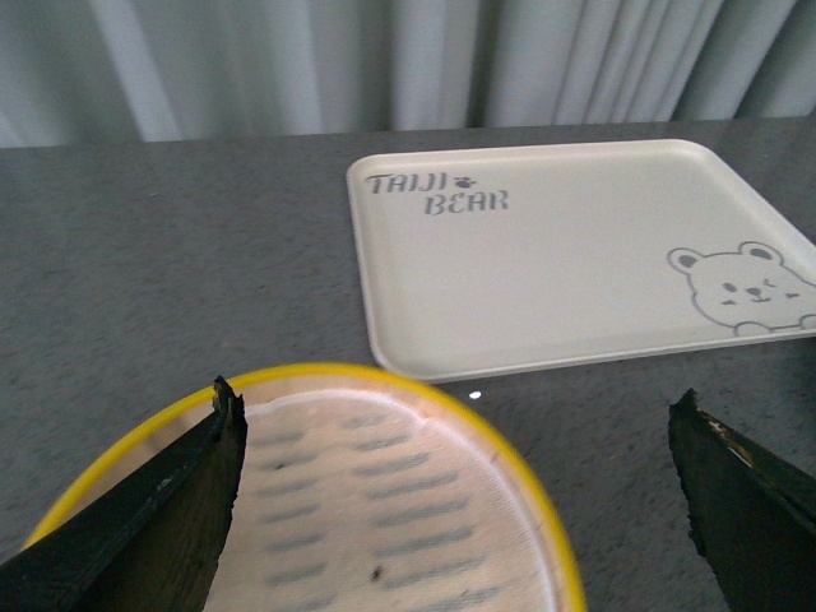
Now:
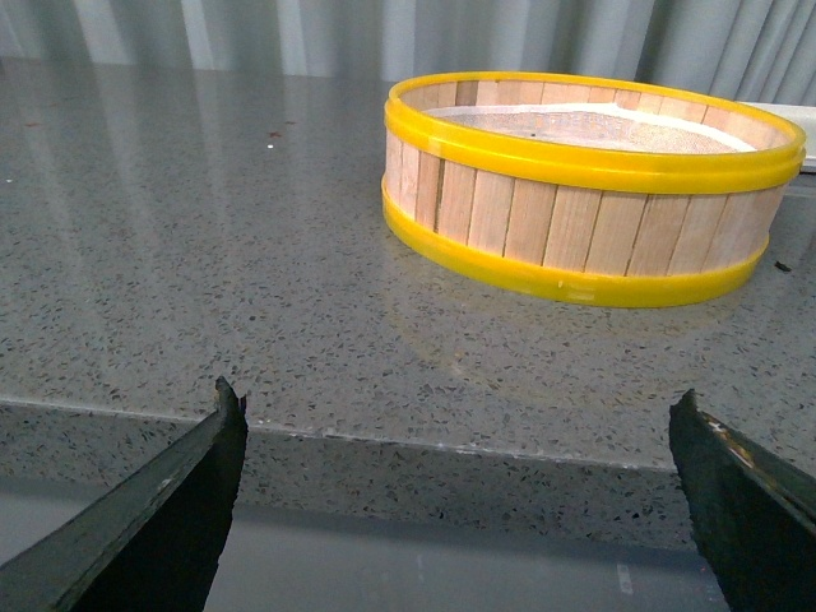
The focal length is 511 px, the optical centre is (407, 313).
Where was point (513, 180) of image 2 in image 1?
out of view
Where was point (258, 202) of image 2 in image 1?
out of view
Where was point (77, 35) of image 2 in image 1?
out of view
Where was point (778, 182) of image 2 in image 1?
out of view
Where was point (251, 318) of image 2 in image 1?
out of view
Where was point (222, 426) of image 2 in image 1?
on the gripper
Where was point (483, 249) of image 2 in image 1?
out of view
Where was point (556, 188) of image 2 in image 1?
out of view
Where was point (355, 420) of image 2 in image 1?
out of view
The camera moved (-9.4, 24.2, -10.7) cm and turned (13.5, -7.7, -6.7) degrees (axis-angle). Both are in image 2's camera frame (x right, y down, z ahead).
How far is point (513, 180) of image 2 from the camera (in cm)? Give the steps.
Match in image 1: out of view, so can't triangulate
Depth by eye ≈ 20.6 cm
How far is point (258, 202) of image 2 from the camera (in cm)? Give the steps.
Match in image 1: out of view, so can't triangulate
Depth by eye ≈ 31.4 cm
